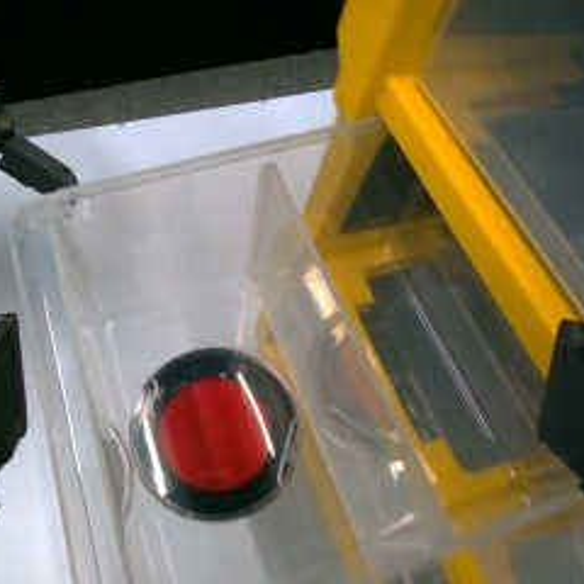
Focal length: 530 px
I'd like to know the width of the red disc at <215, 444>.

Best guess: 3.8 cm.

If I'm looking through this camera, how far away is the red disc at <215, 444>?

It's roughly 18.7 cm from the lens.

